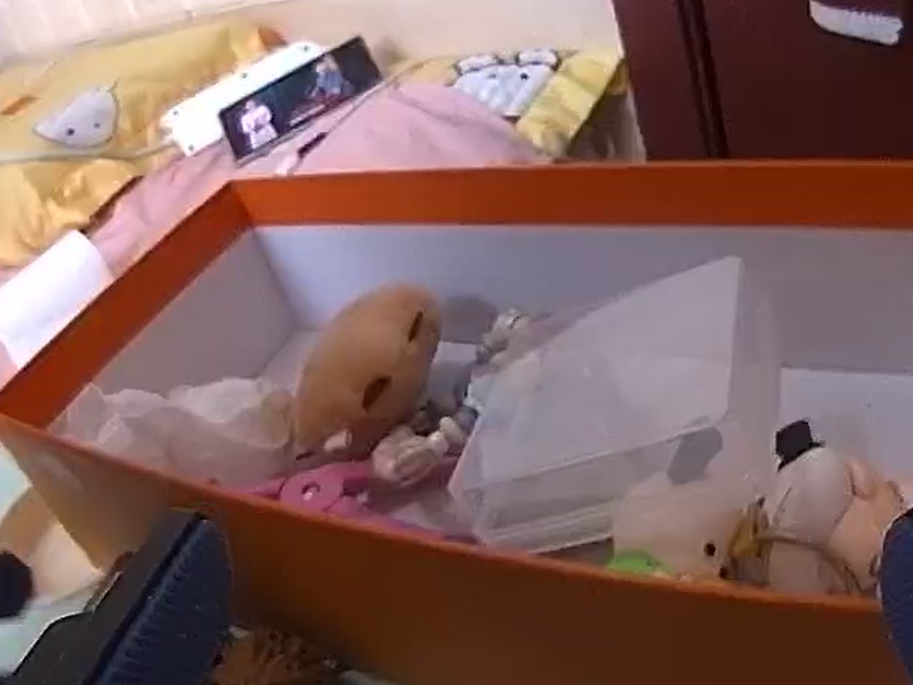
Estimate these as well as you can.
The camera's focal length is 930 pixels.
Tip to tip, the small plush toy seen at column 368, row 367 measures about 5cm.
